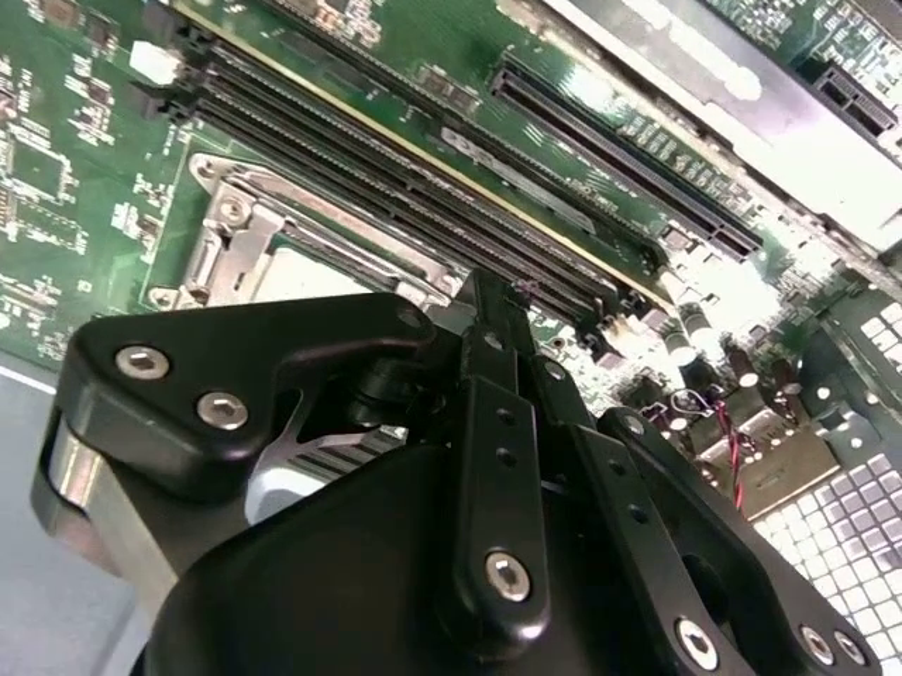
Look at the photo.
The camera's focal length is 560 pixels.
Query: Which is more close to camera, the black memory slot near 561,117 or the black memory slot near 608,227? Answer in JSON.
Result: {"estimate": "black memory slot near 561,117"}
